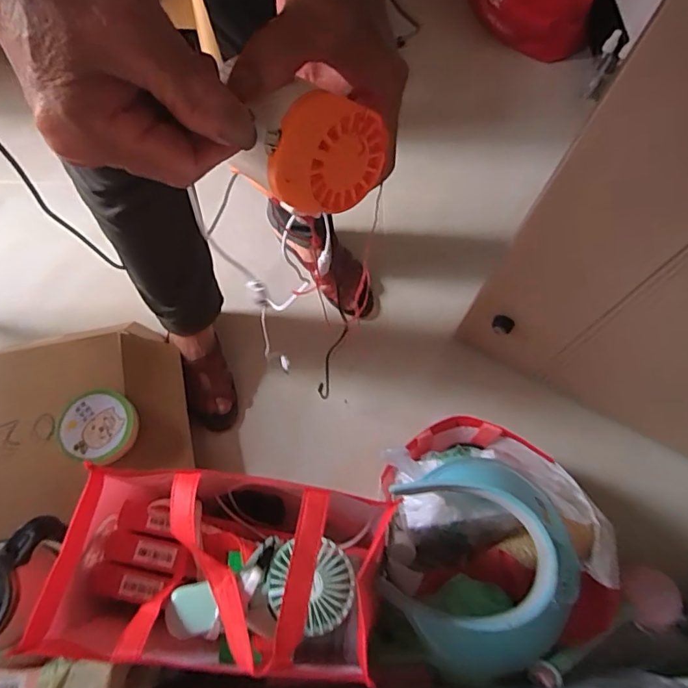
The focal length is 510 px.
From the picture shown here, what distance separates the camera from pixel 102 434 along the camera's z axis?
2.152 feet

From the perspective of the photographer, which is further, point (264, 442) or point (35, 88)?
point (264, 442)

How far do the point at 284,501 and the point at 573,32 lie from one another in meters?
1.16

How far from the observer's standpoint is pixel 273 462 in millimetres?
770

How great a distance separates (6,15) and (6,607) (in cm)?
51.1

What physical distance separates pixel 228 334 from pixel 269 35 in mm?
650

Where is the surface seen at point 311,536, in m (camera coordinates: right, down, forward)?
(-0.029, 0.171, 0.453)

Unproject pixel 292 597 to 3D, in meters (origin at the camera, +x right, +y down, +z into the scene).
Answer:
(-0.044, 0.213, 0.429)

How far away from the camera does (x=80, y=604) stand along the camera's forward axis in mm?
536

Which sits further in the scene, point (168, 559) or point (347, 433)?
point (347, 433)

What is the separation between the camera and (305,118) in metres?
0.21

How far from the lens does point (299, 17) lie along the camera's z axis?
0.21m

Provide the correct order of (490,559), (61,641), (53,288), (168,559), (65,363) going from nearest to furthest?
(61,641) → (168,559) → (490,559) → (65,363) → (53,288)

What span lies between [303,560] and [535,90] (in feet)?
3.68

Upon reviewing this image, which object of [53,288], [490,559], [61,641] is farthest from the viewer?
[53,288]

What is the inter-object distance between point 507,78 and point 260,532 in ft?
3.58

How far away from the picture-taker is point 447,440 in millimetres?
724

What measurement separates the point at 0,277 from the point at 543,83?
1.17m

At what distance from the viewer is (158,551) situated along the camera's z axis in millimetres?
573

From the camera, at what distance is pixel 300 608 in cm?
42.9

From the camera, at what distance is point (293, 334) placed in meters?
0.86

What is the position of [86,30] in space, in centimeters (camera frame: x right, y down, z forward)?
(-8.0, -9.7, 15.6)

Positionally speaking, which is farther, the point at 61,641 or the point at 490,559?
the point at 490,559
